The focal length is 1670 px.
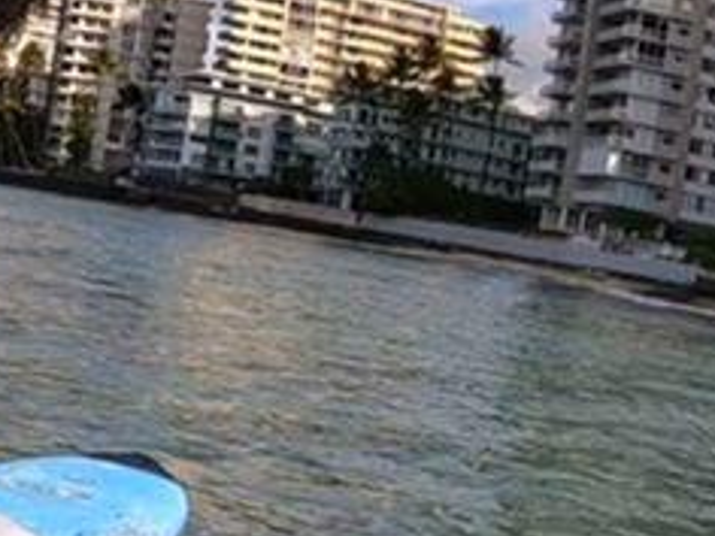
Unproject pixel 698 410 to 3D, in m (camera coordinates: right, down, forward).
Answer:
(4.12, 1.72, 20.66)

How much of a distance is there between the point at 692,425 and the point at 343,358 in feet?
13.1

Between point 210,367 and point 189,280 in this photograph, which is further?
point 189,280

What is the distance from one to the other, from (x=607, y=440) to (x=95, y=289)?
12.9m

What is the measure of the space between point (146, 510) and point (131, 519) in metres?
0.16

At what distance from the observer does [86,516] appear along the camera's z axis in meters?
6.08

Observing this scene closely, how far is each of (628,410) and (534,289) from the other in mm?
52304

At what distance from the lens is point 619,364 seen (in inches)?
1086

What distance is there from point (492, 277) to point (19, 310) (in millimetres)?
62184

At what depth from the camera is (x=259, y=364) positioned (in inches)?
673

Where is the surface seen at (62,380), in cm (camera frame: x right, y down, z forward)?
(-235, 89, 1319)

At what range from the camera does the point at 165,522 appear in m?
6.44

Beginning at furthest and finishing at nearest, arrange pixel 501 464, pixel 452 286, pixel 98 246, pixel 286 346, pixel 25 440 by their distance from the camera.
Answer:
pixel 452 286, pixel 98 246, pixel 286 346, pixel 501 464, pixel 25 440

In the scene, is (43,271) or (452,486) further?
(43,271)

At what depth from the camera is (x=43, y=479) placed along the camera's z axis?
6448mm

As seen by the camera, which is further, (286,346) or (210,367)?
(286,346)

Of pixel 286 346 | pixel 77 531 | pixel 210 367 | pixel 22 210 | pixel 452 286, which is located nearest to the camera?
pixel 77 531

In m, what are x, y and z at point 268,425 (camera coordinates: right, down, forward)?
(-0.65, 1.13, 12.05)

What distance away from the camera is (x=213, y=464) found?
388 inches

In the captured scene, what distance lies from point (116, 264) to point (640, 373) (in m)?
14.2

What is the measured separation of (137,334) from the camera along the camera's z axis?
61.1 feet

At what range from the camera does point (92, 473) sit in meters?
6.71

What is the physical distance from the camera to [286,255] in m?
66.8
